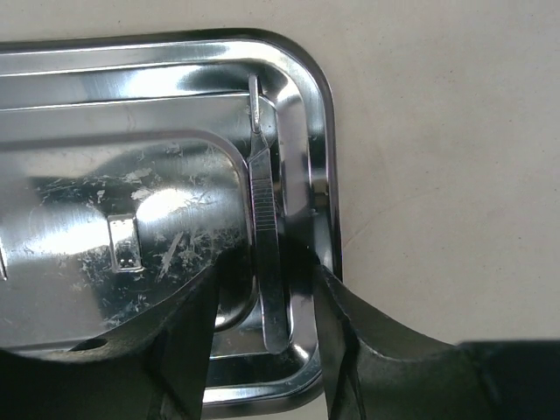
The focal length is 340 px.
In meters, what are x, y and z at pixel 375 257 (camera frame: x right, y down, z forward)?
(0.040, 0.020, 0.152)

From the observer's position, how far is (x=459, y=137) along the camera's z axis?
14.5 centimetres

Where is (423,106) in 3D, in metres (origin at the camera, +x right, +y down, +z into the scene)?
(0.058, -0.045, 0.142)

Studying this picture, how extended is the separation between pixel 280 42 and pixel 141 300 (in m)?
0.12

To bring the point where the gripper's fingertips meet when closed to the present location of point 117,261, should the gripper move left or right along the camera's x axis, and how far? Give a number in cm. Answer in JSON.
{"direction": "left", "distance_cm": 6.5}

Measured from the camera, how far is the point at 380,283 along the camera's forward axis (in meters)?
0.15

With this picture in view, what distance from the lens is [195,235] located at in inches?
5.76

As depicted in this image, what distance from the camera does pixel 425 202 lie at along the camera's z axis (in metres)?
0.15

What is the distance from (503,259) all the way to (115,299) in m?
0.18

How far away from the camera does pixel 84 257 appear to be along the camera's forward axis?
0.15 metres

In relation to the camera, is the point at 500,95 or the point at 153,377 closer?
the point at 153,377

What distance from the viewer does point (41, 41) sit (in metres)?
0.13

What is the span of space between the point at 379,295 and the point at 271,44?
116 mm

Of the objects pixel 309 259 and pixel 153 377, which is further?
pixel 309 259

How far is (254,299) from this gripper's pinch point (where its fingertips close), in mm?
16

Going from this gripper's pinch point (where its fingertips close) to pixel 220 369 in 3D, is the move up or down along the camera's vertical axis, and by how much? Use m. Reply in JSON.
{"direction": "down", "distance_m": 0.048}

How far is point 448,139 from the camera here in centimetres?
14.5

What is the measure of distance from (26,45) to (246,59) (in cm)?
8.4

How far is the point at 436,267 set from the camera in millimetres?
154

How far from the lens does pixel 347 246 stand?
15.1cm

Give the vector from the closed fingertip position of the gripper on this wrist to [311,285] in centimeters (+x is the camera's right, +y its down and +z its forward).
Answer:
(1.9, 0.8, 0.2)

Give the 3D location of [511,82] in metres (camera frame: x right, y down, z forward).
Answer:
(0.095, -0.055, 0.142)

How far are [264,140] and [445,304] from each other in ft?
0.37

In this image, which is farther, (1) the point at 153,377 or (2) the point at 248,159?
(2) the point at 248,159

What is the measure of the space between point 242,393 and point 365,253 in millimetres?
87
